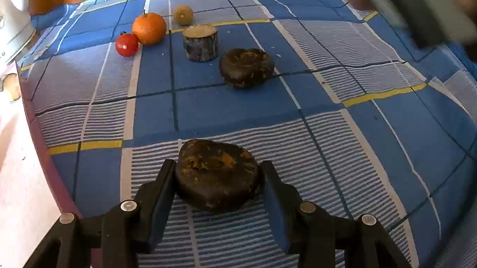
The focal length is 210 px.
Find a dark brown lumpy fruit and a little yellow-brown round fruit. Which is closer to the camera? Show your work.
Dark brown lumpy fruit: at (217, 175), depth ~ 10.2 cm
Little yellow-brown round fruit: at (183, 14), depth ~ 24.6 cm
Compare the depths: 10.2 < 24.6
Closer to the camera: dark brown lumpy fruit
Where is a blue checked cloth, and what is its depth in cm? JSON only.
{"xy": [341, 144], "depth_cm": 13.6}
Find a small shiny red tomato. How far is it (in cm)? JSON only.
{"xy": [126, 44], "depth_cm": 20.5}
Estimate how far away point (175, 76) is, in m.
0.19
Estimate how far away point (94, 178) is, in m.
0.12
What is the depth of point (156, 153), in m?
0.14
